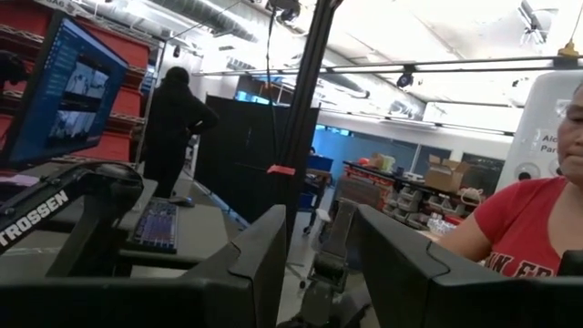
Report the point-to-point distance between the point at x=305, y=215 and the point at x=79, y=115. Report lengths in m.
About 3.33 m.

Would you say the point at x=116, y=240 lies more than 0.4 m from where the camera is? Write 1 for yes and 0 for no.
1

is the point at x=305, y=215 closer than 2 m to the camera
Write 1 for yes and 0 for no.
0

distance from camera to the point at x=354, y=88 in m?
About 5.29 m.

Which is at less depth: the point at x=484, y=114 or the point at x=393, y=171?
That's the point at x=393, y=171.

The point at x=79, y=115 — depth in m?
Around 1.04 m.

